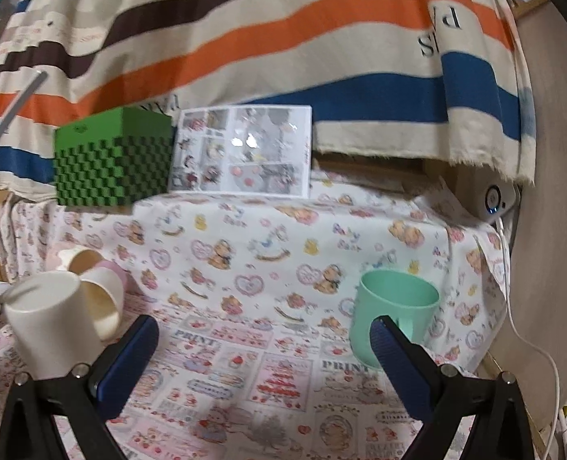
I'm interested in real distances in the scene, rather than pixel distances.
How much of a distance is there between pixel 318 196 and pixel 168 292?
260mm

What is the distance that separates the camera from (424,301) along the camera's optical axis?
24.6cm

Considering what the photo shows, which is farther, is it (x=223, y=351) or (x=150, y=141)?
(x=150, y=141)

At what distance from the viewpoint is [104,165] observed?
0.855 feet

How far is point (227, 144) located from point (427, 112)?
0.30m

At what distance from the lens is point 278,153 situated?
14.76 inches

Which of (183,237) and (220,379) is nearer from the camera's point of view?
(220,379)

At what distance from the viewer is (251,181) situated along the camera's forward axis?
37.1 cm

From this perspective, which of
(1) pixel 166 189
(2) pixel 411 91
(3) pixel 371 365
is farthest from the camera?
(1) pixel 166 189

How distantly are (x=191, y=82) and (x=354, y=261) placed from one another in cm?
40.3

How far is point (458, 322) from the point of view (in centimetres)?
27.9

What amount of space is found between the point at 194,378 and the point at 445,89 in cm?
39.1

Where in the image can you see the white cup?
[47, 319]

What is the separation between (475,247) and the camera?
0.815ft

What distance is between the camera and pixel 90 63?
10.75 inches

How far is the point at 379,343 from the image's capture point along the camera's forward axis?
0.10 metres

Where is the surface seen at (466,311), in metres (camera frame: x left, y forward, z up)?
(-0.264, 0.274, -0.109)

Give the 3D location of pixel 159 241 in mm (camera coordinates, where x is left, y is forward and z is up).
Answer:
(164, 304, -14)
